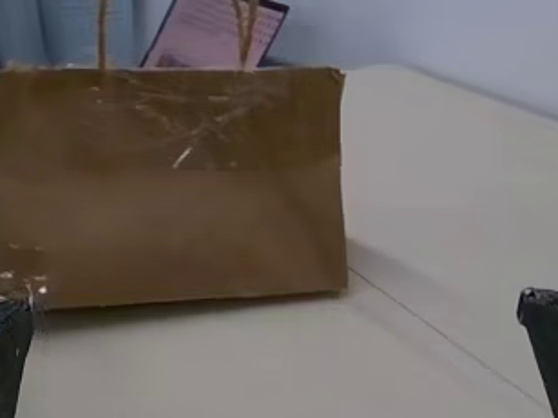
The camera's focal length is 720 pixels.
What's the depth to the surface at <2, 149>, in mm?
354
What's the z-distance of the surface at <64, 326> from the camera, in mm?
368
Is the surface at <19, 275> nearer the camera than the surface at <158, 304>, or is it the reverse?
surface at <19, 275>
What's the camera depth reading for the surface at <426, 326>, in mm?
398
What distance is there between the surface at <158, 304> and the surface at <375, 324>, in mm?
120
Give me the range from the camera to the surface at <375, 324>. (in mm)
396
